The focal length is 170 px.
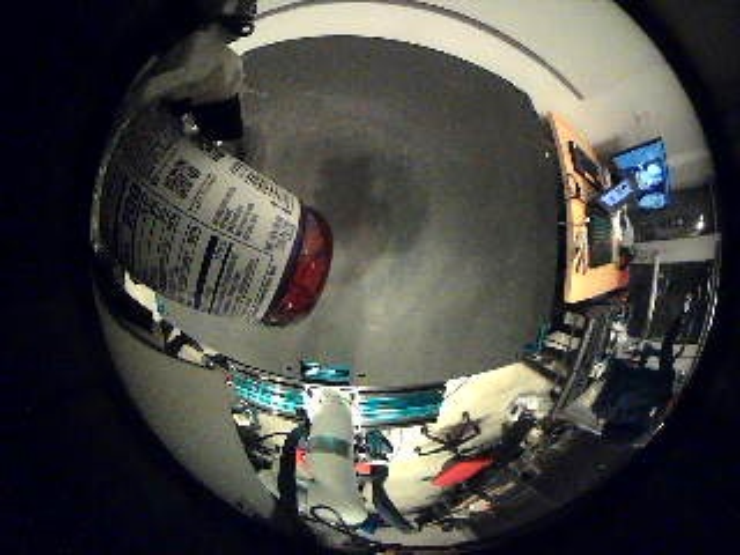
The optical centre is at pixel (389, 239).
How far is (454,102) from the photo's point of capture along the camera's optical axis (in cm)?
37.1

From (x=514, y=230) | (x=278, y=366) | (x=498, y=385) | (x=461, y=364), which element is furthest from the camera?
(x=498, y=385)

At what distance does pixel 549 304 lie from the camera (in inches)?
14.41

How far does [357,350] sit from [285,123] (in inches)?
18.39

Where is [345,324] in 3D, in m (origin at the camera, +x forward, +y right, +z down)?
(0.274, -0.094, 0.148)

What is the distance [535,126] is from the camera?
43.7 cm

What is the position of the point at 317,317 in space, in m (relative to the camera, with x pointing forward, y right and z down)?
(0.266, -0.141, 0.136)

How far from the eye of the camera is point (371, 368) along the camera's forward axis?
273 mm

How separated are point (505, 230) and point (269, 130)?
55.0 cm

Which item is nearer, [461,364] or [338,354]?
[338,354]

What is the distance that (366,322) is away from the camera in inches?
11.08

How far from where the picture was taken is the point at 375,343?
28.0cm

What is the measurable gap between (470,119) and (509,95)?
0.281 meters

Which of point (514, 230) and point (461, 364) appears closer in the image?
point (461, 364)

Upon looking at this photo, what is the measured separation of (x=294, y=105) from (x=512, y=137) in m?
0.554

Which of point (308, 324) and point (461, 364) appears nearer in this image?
point (308, 324)

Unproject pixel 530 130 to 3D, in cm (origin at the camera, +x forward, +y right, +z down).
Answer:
(42.5, 41.3, -34.3)

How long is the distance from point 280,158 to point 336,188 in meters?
0.134

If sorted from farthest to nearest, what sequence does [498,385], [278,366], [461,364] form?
[498,385] → [461,364] → [278,366]

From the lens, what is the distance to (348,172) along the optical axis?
301 mm

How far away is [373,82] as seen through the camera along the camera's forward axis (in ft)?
1.099

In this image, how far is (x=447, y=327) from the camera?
1.007 feet

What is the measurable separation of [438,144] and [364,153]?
0.157 m
